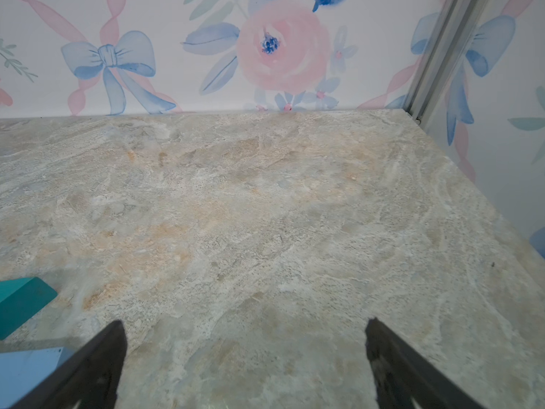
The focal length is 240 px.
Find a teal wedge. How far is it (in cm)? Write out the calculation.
Location: (4, 305)
Opposite edges: (3, 281), (11, 333)
Apparent size = sqrt((11 - 3)**2 + (333 - 281)**2) = 53 px
Actual size ~ 3.8 cm
Distance from the camera = focal length * actual size / apparent size = 240 * 3.8 / 53 = 17.2 cm
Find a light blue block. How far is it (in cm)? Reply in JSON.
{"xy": [3, 375], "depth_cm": 15.1}
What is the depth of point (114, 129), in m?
0.380
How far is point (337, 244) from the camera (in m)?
0.227
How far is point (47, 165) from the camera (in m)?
0.321
